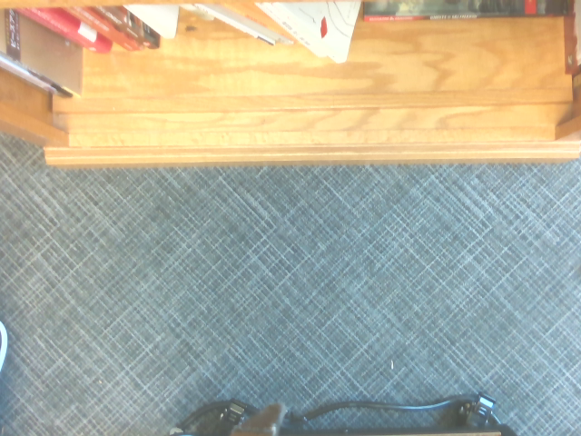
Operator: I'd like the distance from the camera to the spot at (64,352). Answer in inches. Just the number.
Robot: 11.3
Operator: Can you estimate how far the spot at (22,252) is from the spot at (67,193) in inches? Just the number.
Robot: 1.5
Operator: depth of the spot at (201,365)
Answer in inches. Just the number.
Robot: 11.3
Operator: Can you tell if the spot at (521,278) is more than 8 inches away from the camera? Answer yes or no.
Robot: Yes
